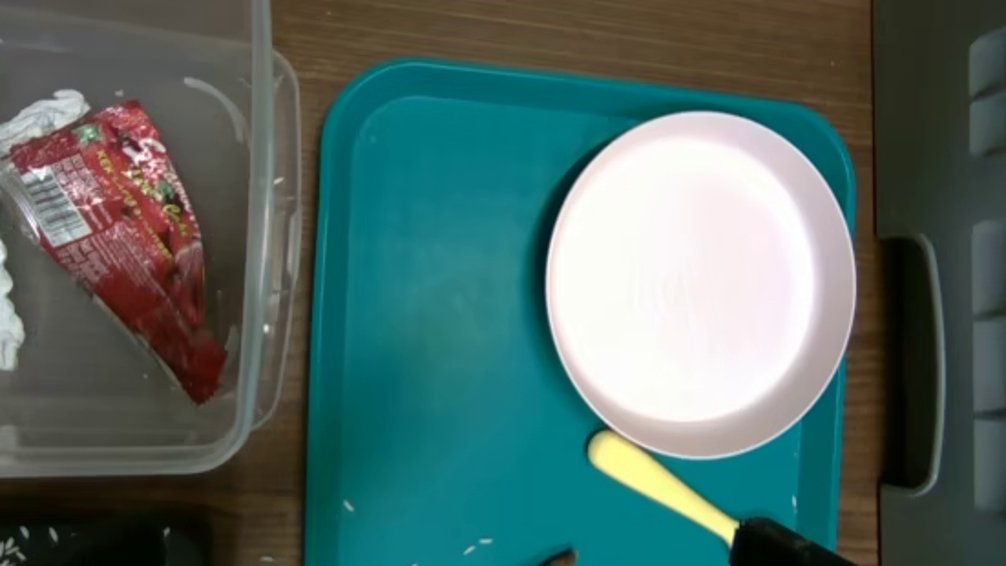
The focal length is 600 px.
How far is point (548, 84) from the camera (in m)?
0.309
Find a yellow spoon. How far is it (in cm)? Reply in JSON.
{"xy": [619, 457], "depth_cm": 32.3}
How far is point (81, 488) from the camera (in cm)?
28.5
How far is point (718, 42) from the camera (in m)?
0.342
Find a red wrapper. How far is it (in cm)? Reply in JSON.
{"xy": [92, 183], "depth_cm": 26.0}
